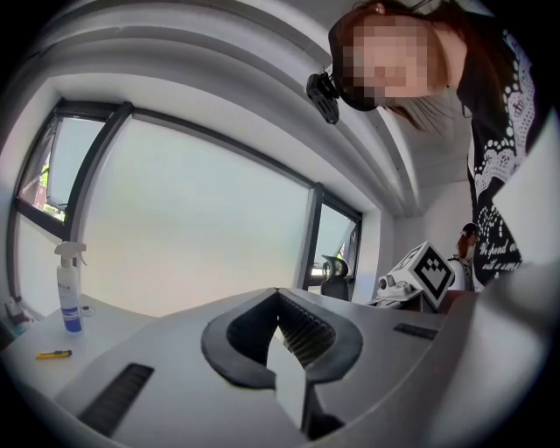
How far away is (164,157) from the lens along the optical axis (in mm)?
598

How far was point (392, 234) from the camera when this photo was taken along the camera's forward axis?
64.22 inches

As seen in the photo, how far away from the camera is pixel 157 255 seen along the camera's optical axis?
57.0cm

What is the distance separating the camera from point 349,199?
129.1 cm

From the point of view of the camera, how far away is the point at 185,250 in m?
0.65

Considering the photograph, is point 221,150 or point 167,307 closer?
point 167,307

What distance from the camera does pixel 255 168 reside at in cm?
91.4

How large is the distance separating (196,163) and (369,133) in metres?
1.15

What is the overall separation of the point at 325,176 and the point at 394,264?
1854mm

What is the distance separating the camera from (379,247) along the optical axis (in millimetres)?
1259

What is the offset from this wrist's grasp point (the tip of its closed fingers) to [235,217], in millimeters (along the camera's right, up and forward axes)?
(-283, 94, 720)

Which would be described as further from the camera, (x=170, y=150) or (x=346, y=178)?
(x=346, y=178)

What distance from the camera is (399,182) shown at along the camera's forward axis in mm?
1040

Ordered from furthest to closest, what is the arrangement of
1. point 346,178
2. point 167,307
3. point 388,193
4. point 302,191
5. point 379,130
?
point 388,193
point 302,191
point 346,178
point 379,130
point 167,307

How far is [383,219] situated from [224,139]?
1851 millimetres

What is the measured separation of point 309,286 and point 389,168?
1.26 m

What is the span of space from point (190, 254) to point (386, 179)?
1.76 m

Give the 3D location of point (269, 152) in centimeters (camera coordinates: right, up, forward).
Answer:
(-5.9, 49.6, 85.4)

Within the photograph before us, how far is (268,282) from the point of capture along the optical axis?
2.986 feet

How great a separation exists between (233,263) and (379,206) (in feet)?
5.35

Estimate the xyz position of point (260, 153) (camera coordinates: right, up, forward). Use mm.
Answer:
(-128, 500, 869)

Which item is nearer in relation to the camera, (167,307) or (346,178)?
(167,307)

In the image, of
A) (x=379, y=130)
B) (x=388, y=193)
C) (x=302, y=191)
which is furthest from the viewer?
(x=388, y=193)

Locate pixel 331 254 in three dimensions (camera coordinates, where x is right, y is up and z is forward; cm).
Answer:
(61.3, -35.4, 145.2)

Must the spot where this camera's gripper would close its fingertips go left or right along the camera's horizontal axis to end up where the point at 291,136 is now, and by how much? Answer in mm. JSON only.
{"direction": "right", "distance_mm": 68}

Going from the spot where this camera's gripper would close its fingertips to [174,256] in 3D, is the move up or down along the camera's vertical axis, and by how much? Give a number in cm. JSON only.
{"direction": "down", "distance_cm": 13.3}

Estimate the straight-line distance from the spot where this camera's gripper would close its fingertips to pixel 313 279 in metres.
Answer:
1.09
